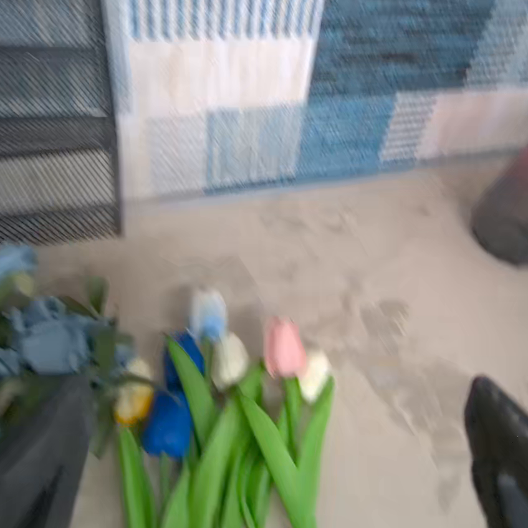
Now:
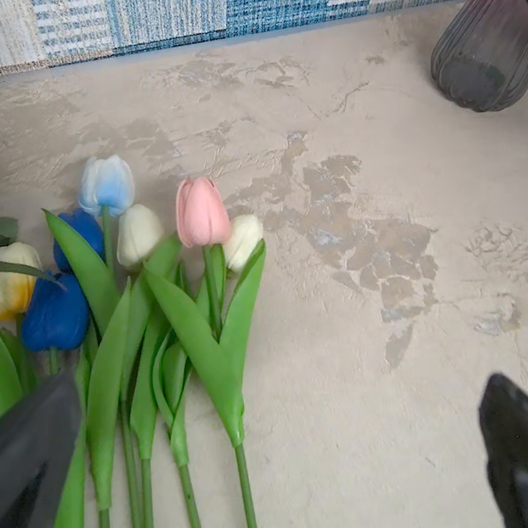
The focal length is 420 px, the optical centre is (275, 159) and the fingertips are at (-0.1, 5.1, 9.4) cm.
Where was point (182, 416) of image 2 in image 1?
out of view
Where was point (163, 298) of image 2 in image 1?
[252, 420]
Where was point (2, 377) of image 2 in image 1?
[135, 480]
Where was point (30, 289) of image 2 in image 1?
[150, 400]
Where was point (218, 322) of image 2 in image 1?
[295, 448]
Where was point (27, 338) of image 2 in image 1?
[148, 443]
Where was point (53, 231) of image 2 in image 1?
[168, 351]
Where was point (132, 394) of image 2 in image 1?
[224, 505]
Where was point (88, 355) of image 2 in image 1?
[191, 465]
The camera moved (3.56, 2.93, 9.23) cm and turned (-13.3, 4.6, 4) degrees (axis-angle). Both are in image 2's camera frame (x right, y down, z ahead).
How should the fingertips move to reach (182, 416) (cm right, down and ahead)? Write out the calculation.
Match in image 1: out of view, so can't triangulate
Depth by eye ~ 24.4 cm
Right of the camera ~ -5.4 cm
Down from the camera ~ 14.0 cm
From the fingertips = (right, down, depth) - fingertips = (-5.4, 14.0, 24.4) - (-0.1, 5.1, 9.4) = (-5.3, 8.9, 15.0) cm
If I closed now, would that point be between the fingertips? no
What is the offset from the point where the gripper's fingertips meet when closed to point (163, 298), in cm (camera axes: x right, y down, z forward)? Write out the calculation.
Match in image 1: (252, 420)
Lens distortion: small
With the camera's turn undone = (252, 420) rotated by (13.3, -4.6, -4) degrees = (235, 303)
Parallax in x = 235 - 163 = 72 px
Pixels from centre = 235 - 275 = -40 px
Depth = (focal length * move right - pixels from centre * move ahead) / parallax = (420 * 3.56 - (-40) * 9.23) / 72 = (1495.2 - (-369.2)) / 72 = 1864.4 / 72 = 25.9 cm
Right of the camera ~ -6.9 cm
Down from the camera ~ 8.1 cm
From the fingertips = (right, down, depth) - fingertips = (-6.9, 8.1, 25.9) - (-0.1, 5.1, 9.4) = (-6.8, 3.0, 16.5) cm
If I closed now, would that point be between the fingertips? no
